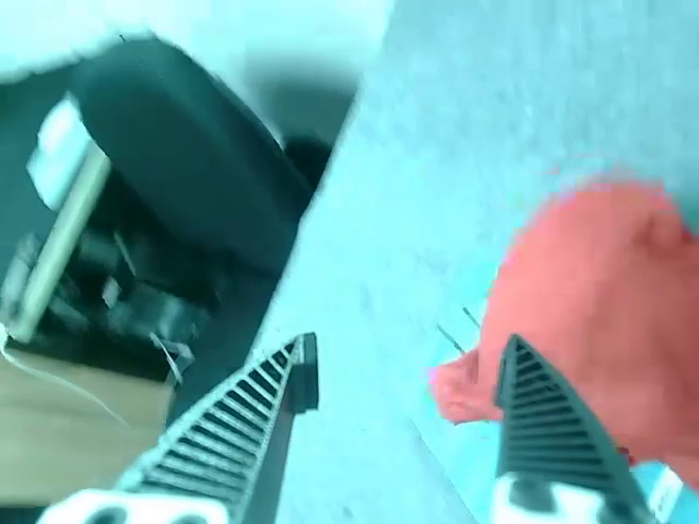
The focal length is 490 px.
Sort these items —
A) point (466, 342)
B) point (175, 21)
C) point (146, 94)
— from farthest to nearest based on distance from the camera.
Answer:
point (175, 21) > point (146, 94) > point (466, 342)

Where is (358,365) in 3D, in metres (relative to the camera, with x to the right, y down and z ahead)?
(0.009, 0.082, 0.398)

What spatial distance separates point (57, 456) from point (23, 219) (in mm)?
676

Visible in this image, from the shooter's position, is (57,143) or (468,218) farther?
(57,143)

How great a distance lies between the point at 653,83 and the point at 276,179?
0.414 metres

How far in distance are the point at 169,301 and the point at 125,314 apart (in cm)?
14.7

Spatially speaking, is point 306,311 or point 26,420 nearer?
point 306,311

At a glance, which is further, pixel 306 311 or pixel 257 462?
pixel 306 311

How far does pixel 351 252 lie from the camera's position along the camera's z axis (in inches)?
17.40

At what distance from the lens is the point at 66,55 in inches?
40.89

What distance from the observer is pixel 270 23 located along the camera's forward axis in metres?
0.768

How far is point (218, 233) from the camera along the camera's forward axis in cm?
85.6

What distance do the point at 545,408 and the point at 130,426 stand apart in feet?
5.074

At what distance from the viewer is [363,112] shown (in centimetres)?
49.4

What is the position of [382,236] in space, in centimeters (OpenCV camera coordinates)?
(3.1, -2.4, 42.7)

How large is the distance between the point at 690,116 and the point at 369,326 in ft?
0.864

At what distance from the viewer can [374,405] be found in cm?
37.8

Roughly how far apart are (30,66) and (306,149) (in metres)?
0.671

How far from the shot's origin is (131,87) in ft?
1.913

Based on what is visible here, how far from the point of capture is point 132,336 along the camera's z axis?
5.133 feet

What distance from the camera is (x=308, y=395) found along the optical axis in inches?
4.74

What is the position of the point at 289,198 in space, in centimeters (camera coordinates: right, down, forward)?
(-7.5, -8.6, 64.2)

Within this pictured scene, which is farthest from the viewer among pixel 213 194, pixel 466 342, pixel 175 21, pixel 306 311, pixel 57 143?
pixel 57 143
